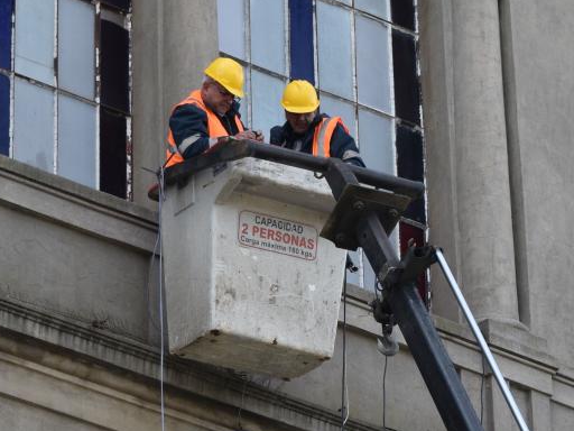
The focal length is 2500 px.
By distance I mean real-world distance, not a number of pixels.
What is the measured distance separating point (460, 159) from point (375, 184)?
485 centimetres

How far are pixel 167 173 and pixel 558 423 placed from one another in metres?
3.70

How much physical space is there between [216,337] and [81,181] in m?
1.93

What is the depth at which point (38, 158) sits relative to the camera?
52.2 ft

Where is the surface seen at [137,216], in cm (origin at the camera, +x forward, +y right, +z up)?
(1535, -92, 0)

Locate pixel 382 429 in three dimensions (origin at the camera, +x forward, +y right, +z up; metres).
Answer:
(16.00, 0.61, -1.37)

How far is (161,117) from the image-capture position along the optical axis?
53.3ft

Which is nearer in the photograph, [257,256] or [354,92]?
[257,256]

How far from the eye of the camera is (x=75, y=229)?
15.0 meters

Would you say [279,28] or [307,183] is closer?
[307,183]

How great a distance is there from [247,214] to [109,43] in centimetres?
235

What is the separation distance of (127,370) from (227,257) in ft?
2.91

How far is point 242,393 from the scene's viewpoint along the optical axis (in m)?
15.2

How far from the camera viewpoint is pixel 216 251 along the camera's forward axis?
14688 mm

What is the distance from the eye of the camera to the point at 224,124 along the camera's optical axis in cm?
1537

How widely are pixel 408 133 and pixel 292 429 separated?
3.49 metres

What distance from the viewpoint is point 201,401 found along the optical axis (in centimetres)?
1504

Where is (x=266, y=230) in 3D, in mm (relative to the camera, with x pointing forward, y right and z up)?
(14918, -124, -90)

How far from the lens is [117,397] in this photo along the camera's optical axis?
14707 mm

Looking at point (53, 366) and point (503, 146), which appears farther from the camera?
point (503, 146)

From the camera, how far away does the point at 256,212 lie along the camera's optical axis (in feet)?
48.9
